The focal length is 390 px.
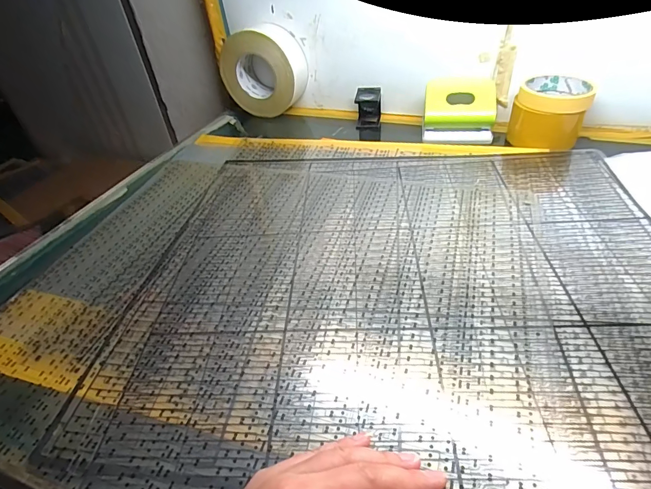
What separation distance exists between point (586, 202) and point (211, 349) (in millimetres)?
427

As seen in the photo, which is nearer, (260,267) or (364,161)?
(260,267)

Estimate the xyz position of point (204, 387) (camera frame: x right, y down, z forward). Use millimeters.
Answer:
(-94, 110, 303)

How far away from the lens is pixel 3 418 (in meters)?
0.303

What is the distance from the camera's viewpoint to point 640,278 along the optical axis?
0.348 m

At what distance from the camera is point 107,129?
1142 millimetres

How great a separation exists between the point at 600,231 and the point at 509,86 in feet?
0.969

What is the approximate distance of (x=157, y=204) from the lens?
521mm

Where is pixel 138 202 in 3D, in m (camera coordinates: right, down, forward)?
(-0.252, -0.056, 0.527)

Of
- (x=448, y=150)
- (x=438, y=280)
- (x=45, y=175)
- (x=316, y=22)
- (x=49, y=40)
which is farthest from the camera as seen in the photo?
(x=45, y=175)

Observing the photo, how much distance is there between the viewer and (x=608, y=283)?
345 mm

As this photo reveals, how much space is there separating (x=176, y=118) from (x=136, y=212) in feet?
1.809

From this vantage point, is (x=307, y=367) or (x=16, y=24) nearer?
(x=307, y=367)

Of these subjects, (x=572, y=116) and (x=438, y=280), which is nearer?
(x=438, y=280)

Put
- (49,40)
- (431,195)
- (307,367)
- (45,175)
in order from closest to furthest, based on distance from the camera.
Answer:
(307,367) → (431,195) → (49,40) → (45,175)

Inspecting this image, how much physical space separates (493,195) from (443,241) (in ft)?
0.354

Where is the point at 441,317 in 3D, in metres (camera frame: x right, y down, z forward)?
(0.098, 0.062, 0.332)

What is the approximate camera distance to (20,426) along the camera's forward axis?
0.295m

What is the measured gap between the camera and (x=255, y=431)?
0.273m

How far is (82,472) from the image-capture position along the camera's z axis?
0.264 metres

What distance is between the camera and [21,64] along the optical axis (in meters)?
1.092

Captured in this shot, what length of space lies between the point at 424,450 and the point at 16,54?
1.403 meters

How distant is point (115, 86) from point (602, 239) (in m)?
1.151
